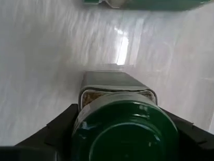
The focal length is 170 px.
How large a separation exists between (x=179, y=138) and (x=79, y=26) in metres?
0.134

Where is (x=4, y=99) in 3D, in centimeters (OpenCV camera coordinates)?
(-10.2, 1.9, 16.1)

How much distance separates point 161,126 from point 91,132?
0.028m

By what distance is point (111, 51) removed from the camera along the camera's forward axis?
6.81 inches

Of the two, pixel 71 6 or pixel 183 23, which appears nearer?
pixel 71 6

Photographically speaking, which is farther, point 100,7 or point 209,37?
point 209,37

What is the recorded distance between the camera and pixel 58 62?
166 mm

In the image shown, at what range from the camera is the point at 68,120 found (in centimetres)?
7.9

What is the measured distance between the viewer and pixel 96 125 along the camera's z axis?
0.216 feet

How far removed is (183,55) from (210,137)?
0.136 m

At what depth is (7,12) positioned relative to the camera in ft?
0.503

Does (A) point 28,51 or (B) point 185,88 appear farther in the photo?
(B) point 185,88

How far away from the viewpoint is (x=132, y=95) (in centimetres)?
7.5

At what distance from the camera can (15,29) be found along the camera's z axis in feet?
0.512

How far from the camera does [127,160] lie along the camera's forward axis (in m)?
0.066

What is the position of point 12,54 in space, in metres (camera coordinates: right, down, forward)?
(-0.092, -0.025, 0.158)

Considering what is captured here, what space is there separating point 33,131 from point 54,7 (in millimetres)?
125

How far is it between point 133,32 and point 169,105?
8.8 centimetres

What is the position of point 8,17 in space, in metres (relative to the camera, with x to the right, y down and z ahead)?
(-0.093, -0.059, 0.154)

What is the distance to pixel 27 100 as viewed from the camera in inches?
6.49
